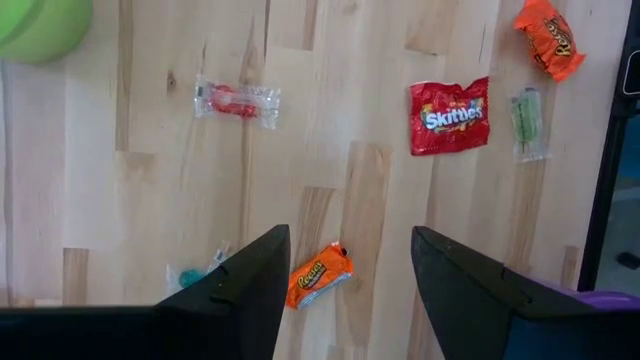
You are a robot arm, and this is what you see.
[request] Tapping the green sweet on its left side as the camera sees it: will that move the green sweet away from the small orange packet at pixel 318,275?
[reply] yes
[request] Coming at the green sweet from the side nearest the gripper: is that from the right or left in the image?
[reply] left
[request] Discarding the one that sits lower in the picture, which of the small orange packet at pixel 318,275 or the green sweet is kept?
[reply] the green sweet
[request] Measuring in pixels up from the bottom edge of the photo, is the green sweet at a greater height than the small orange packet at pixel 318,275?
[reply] yes
